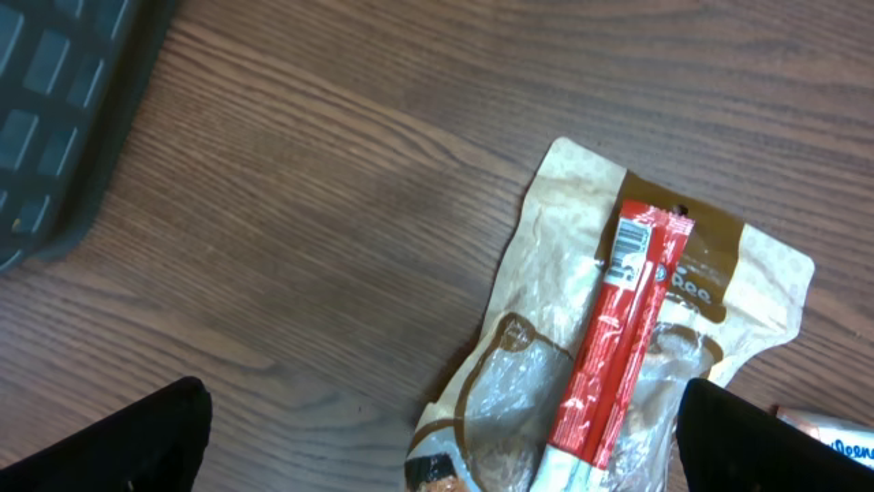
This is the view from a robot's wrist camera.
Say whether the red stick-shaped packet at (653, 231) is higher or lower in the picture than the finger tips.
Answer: The red stick-shaped packet at (653, 231) is higher in the picture.
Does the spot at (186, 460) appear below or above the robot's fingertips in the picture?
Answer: In the picture, the spot at (186, 460) is below the robot's fingertips.
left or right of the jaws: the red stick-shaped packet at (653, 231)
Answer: For the red stick-shaped packet, it's right.
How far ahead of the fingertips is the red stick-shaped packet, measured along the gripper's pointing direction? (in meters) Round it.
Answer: 0.12 m ahead.
